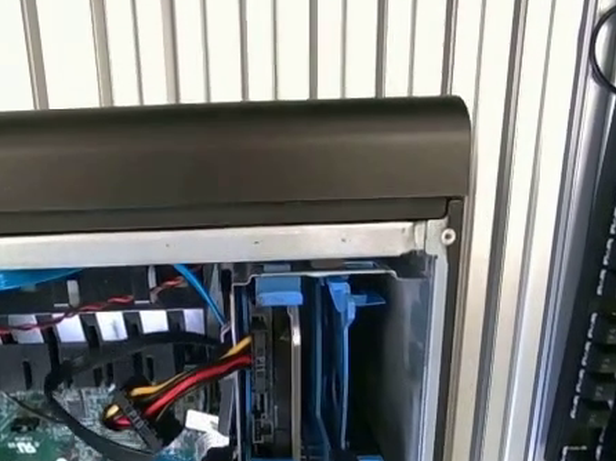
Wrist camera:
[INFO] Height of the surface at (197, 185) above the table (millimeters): 178
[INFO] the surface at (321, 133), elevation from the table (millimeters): 176
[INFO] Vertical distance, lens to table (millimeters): 351
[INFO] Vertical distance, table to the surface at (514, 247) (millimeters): 0
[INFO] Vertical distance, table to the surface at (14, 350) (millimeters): 100
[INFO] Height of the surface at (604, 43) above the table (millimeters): 0
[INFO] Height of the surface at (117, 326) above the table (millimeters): 103
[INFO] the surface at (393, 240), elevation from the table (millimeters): 176
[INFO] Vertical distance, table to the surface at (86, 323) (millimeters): 104
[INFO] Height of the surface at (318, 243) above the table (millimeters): 176
